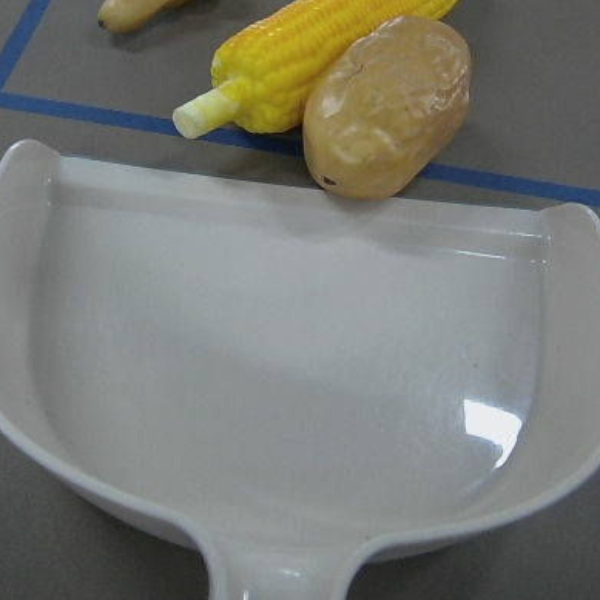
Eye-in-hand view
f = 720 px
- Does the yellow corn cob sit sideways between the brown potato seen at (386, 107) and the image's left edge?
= yes
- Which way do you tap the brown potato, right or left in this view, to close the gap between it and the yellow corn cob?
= left
